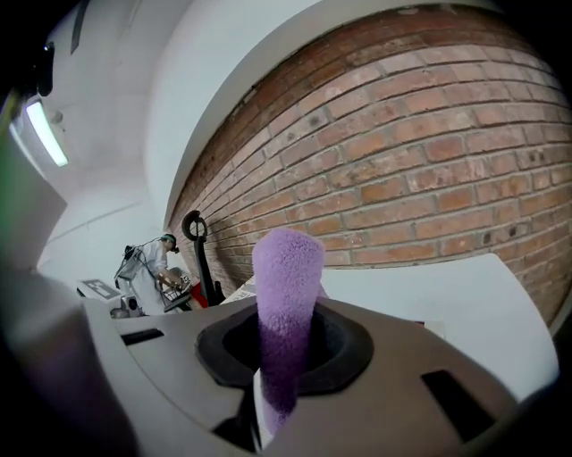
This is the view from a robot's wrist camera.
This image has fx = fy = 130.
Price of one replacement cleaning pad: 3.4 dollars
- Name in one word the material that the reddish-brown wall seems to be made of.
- Brick
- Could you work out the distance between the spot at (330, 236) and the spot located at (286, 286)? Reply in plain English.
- 371 millimetres or so.
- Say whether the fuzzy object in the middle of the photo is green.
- No, it's purple.
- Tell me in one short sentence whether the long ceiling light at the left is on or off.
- The ceiling light is on.
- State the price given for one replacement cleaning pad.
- 3.4 dollars
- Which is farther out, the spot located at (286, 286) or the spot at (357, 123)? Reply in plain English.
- It's the spot at (357, 123).
